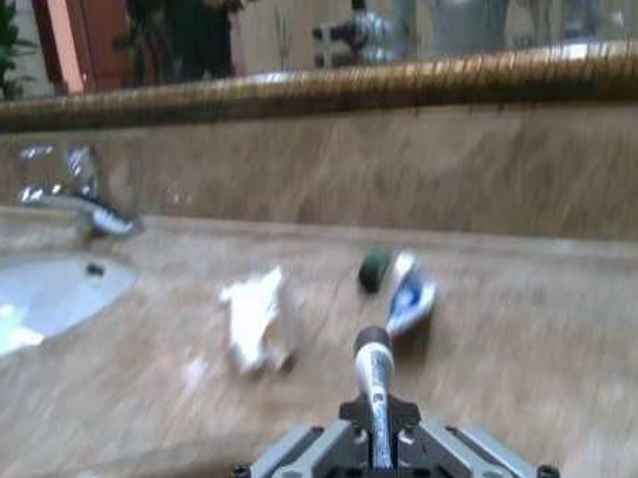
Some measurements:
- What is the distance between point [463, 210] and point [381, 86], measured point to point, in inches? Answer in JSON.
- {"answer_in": 6.5}
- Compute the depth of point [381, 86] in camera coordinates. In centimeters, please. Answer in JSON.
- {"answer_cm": 62.0}
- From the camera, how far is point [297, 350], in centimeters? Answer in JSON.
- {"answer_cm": 43.5}
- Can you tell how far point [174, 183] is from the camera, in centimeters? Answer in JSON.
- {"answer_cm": 84.4}
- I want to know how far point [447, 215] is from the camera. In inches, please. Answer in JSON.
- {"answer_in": 24.5}
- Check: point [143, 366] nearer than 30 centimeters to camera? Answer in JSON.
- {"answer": false}
